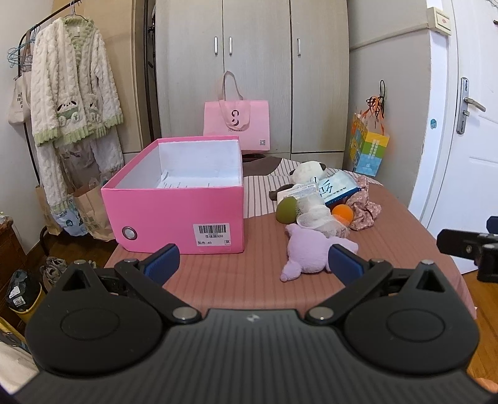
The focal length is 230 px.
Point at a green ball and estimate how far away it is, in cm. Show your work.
Position in the image: (286, 215)
Edges: (276, 210), (296, 210)
Size in pixels = 296 - 276 = 20 px
True size: about 3.5 cm
Depth = focal length * true size / size in pixels = 230 * 3.5 / 20 = 40.2 cm
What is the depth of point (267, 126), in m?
1.072
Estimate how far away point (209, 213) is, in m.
0.298
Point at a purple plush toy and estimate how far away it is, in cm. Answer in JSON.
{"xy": [308, 247], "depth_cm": 30.1}
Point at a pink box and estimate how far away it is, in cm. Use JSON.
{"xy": [194, 211], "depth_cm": 29.5}
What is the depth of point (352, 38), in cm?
105.7
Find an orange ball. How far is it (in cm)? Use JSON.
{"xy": [343, 211], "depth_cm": 38.1}
